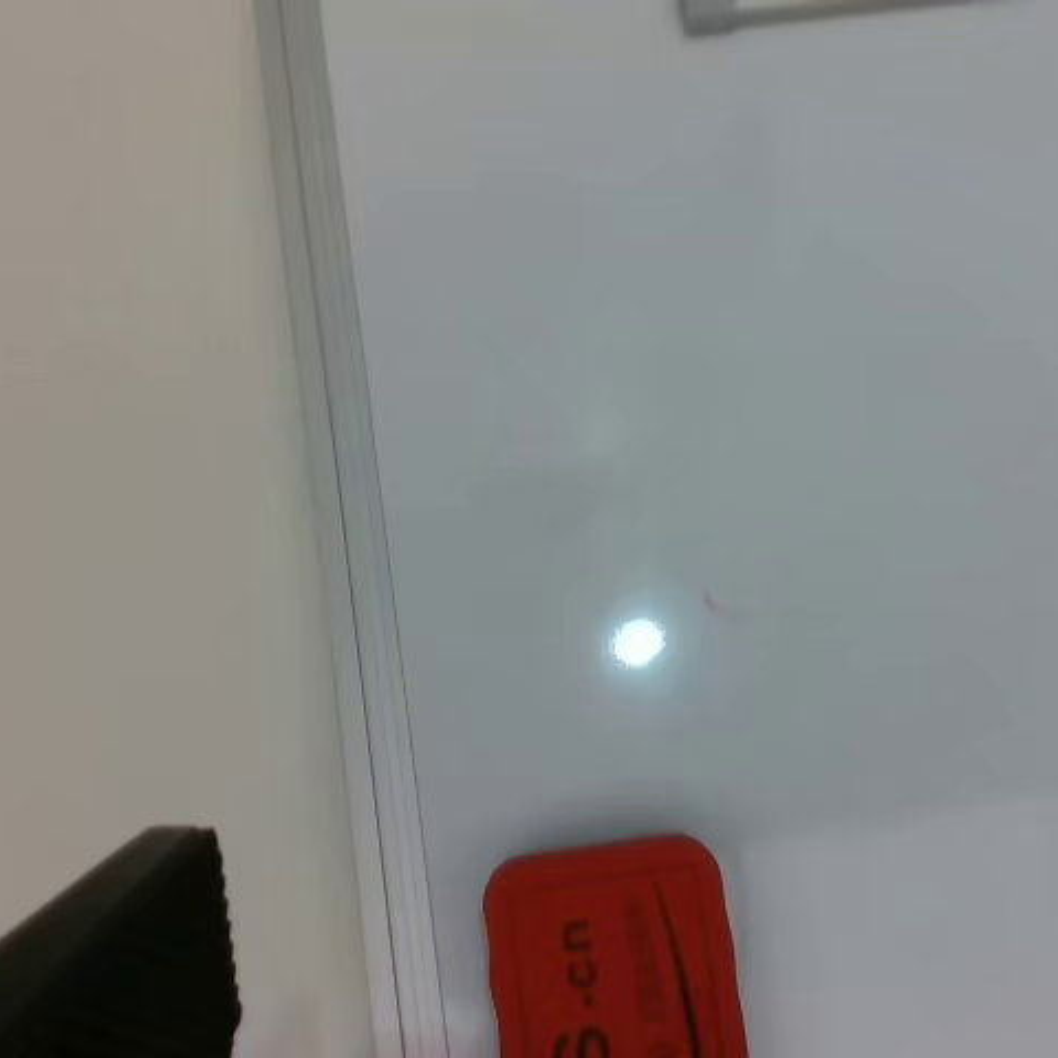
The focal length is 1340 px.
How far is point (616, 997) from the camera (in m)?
0.30
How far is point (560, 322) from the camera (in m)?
0.35
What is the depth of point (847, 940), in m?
0.33
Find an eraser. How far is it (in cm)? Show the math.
Pixel: (613, 955)
Edges: (490, 972), (733, 942)
Apparent size = sqrt((733 - 490)**2 + (972 - 942)**2) = 245 px
Actual size ~ 5.6 cm
Distance from the camera = focal length * actual size / apparent size = 1340 * 5.6 / 245 = 30.6 cm
